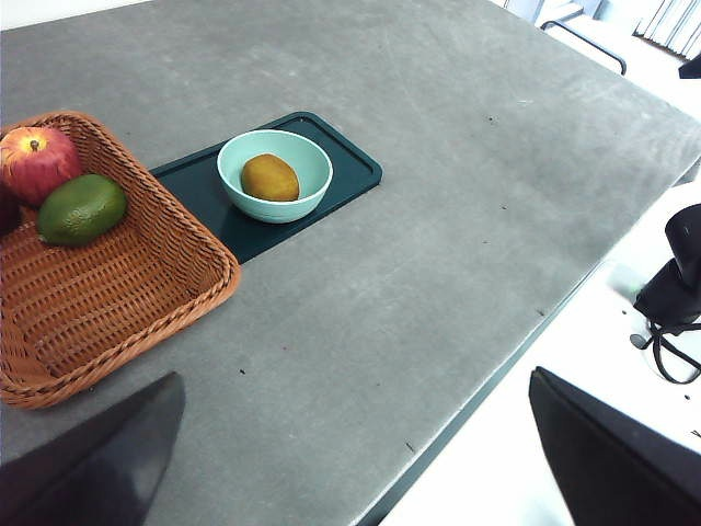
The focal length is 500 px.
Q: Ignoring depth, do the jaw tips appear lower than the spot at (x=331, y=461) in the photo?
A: No.
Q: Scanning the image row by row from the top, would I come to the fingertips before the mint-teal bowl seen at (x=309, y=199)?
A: No.
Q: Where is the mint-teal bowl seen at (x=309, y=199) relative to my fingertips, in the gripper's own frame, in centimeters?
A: Left by 5.3 centimetres, down by 4.9 centimetres, forward by 40.6 centimetres.
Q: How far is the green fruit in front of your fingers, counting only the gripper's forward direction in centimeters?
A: 33.1 centimetres.
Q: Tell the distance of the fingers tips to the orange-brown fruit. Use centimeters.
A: 43.3 centimetres.
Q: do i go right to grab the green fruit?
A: No.
